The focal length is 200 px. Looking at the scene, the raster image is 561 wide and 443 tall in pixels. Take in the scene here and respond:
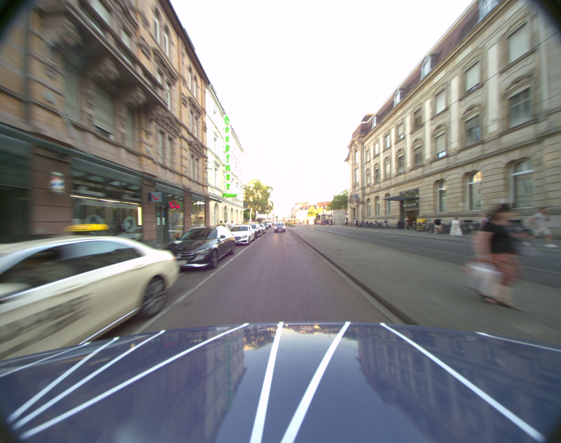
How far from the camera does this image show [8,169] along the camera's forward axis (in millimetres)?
5148

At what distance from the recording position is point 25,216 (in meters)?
5.47

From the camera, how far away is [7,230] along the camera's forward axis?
5467mm

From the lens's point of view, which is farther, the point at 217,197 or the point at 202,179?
the point at 217,197

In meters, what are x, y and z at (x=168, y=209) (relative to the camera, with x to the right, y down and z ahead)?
(-6.97, -0.89, 12.19)

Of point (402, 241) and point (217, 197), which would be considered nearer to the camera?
point (402, 241)

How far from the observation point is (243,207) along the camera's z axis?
38337 millimetres

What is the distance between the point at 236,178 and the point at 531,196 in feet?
105

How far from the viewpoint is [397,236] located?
17.3m

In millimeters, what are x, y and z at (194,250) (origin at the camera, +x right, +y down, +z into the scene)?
(-2933, 888, 6594)

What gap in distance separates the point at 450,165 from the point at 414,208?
7.09 m

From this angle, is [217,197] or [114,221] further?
[217,197]

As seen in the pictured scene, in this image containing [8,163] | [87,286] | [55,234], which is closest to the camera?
[87,286]

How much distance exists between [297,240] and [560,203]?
15.7 meters

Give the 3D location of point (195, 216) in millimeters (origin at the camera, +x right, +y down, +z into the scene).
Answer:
(-8101, -704, 18445)

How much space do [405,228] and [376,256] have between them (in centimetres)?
2210

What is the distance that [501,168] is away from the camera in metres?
14.9

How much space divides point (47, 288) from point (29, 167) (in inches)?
244

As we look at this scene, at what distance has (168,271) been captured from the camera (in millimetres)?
3994

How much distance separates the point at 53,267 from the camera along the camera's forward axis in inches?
84.5

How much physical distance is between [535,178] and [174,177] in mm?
23993

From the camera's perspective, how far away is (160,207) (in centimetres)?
1155

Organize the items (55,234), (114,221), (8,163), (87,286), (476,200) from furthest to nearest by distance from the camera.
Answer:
(476,200) > (114,221) > (55,234) > (8,163) > (87,286)
